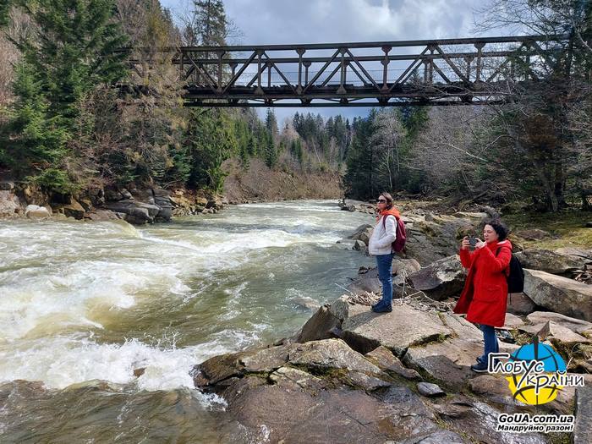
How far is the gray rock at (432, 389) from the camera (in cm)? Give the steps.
Opposite edges: (416, 387), (445, 393)
Real span ≈ 30.6 cm
Span in the image = sqrt((445 - 416)^2 + (393 - 387)^2) = 30 px
Focal length ≈ 360 px
Distance from the camera = focal length * real span / span in the image = 360 * 30.6 / 30 = 367.2 cm
